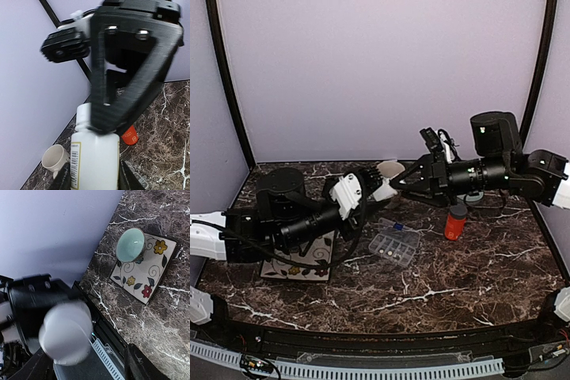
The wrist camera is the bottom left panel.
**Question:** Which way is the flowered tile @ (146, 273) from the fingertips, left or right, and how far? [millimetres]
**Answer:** 178 mm right or so.

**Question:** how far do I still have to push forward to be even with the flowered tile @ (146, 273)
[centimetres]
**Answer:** 33.7 cm along the approach axis.

